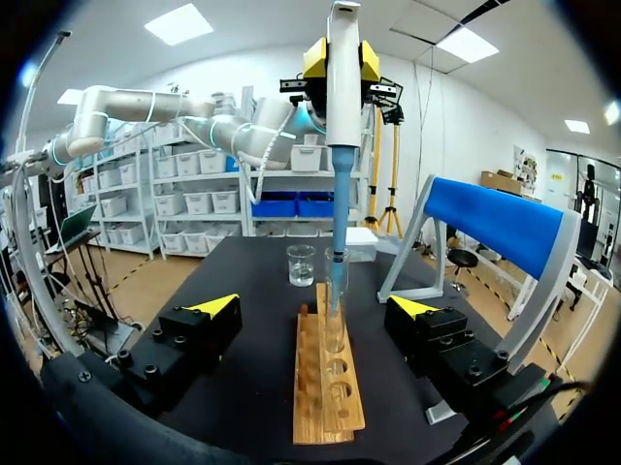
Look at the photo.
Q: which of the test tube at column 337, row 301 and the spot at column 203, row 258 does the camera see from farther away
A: the spot at column 203, row 258
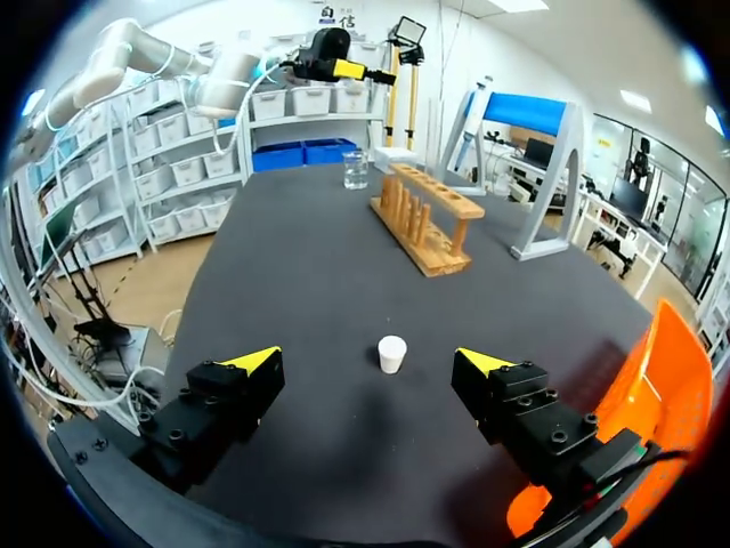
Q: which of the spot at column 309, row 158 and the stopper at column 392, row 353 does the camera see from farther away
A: the spot at column 309, row 158
